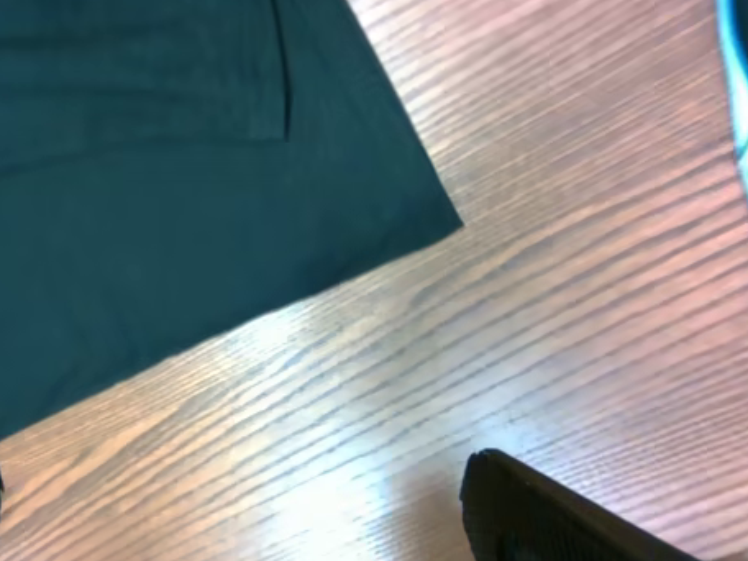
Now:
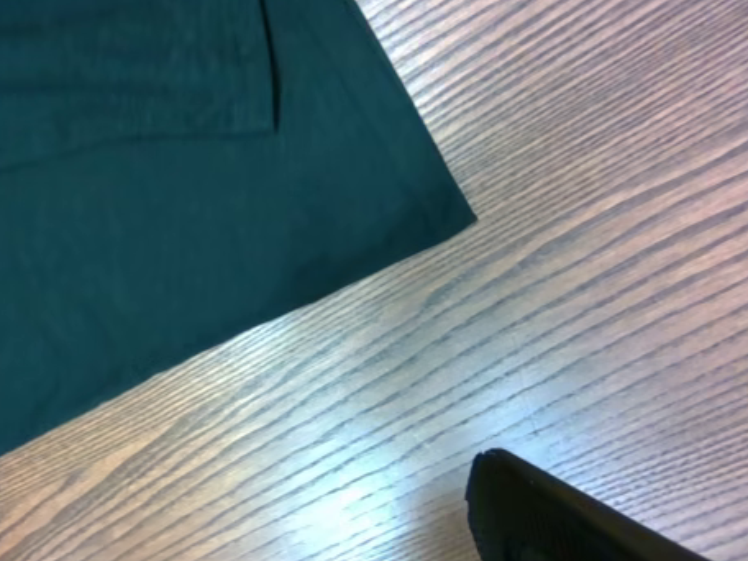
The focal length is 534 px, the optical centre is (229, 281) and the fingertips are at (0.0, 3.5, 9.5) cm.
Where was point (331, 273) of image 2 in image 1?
[333, 270]
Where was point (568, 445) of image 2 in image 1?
[540, 433]
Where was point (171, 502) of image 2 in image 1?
[175, 479]
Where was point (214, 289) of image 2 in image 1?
[224, 281]
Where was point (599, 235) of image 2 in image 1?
[571, 243]
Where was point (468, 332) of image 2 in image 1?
[453, 327]
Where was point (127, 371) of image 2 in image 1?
[140, 356]
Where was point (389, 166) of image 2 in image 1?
[386, 175]
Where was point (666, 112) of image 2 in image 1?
[631, 137]
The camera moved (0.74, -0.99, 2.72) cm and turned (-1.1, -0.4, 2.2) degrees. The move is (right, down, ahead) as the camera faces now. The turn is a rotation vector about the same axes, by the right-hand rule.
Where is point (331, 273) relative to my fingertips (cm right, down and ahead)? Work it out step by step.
Same point in image 1: (333, 270)
Lens distortion: small
Corrected for the turn = (333, 270) rotated by (1.1, 0.4, -2.2) degrees = (336, 256)
Parallax in y = 256 - 273 = -17 px
Pixels from centre = 256 - 281 = -25 px
Depth = (focal length * move down - pixels from centre * move ahead) / parallax = (534 * (-0.99) - (-25) * 2.72) / (-17) = (-528.66 - (-68)) / (-17) = -460.66 / (-17) = 27.1 cm
Right of the camera = (x - centre x) * depth / focal length = (331 - 229) * 27.1 / 534 = 5.2 cm
Down from the camera = (y - centre y) * depth / focal length = (273 - 281) * 27.1 / 534 = -0.4 cm
From the fingertips = (right, down, depth) - fingertips = (5.2, -0.4, 27.1) - (0.0, 3.5, 9.5) = (5.2, -3.9, 17.6) cm
Between the fingers? no
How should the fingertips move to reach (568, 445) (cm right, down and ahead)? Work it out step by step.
Same point in image 1: (540, 433)
Lens distortion: small
Corrected for the turn = (540, 433) rotated by (1.1, 0.4, -2.2) degrees = (549, 411)
Parallax in y = 411 - 445 = -34 px
Pixels from centre = 411 - 281 = 130 px
Depth = (focal length * move down - pixels from centre * move ahead) / parallax = (534 * (-0.99) - 130 * 2.72) / (-34) = (-528.66 - 353.6) / (-34) = -882.26 / (-34) = 25.9 cm
Right of the camera ≈ 16.6 cm
Down from the camera ≈ 8.1 cm
From the fingertips = (right, down, depth) - fingertips = (16.6, 8.1, 25.9) - (0.0, 3.5, 9.5) = (16.6, 4.6, 16.4) cm
Between the fingers? no
